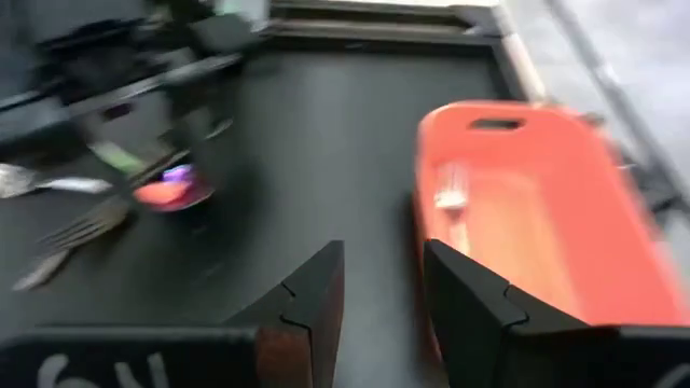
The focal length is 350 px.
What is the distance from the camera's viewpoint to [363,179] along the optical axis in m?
0.338

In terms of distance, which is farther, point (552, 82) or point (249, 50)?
point (552, 82)

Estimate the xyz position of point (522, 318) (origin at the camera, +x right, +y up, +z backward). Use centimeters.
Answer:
(3.0, -2.1, -6.0)

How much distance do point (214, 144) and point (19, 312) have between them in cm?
19.3

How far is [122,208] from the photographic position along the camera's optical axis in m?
0.295

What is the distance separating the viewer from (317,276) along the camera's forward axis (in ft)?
0.259

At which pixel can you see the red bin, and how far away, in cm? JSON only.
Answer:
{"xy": [450, 196], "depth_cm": 30.1}

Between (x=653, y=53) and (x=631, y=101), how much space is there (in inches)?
19.89

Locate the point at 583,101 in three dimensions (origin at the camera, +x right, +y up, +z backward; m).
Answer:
(1.116, 0.446, -1.636)

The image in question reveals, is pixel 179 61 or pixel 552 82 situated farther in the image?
pixel 552 82

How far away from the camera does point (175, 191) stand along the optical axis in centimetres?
28.4

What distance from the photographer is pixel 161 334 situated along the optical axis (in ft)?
0.114

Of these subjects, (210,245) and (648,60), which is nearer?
(210,245)

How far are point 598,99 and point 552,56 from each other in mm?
333

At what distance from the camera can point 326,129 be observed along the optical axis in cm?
36.5

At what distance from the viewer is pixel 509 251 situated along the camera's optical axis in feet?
1.019

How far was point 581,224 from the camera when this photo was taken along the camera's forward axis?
29.6cm

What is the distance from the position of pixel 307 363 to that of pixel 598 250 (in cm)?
30.2
